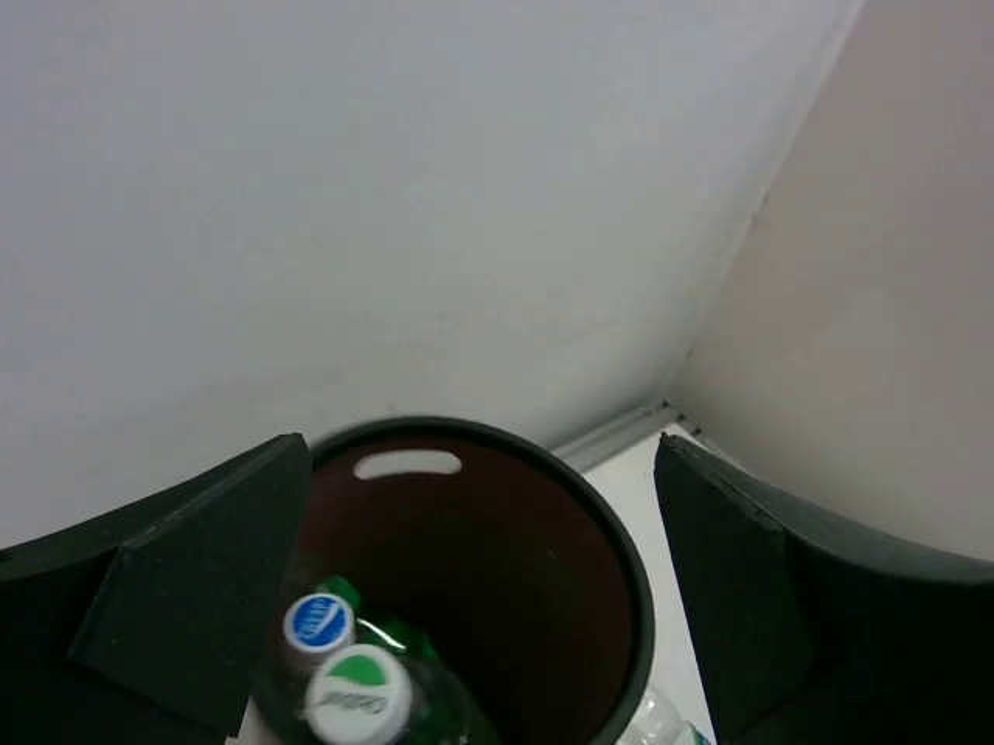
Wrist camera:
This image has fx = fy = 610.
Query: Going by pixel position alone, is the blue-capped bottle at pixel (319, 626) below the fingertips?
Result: yes
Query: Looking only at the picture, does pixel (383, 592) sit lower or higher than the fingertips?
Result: lower
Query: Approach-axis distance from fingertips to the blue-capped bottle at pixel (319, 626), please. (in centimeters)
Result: 0.7 cm
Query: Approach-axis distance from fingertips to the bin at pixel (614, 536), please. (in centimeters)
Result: 5.8 cm
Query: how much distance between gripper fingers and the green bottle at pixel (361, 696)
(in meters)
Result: 0.123 m
